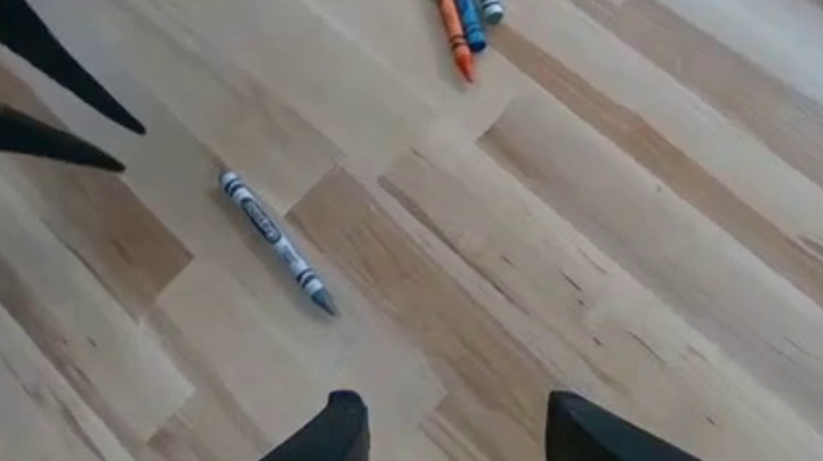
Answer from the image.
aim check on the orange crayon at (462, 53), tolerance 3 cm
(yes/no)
no
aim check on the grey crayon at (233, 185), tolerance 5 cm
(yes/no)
no
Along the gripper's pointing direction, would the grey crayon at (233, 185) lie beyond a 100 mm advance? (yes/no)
yes
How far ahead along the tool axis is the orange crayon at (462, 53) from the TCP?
That'd be 0.251 m.
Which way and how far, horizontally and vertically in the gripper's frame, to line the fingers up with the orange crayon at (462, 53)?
You'd move 0.017 m right and 0.061 m up.
